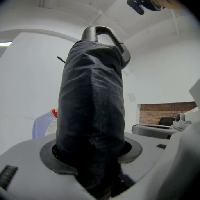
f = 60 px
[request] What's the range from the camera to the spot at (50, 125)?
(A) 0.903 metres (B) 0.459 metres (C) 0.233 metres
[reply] C
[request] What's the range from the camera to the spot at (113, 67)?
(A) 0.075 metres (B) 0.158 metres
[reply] A
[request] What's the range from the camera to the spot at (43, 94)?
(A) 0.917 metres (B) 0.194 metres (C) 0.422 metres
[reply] C
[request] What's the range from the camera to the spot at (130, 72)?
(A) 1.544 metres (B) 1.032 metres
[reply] A
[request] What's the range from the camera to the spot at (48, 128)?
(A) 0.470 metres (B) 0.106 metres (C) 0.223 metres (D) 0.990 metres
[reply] C
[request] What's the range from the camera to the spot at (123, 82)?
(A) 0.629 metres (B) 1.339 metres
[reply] B
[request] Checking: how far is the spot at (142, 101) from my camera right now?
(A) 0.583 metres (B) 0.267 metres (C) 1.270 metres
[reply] C
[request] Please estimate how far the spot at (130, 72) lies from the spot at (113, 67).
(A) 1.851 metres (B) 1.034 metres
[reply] A
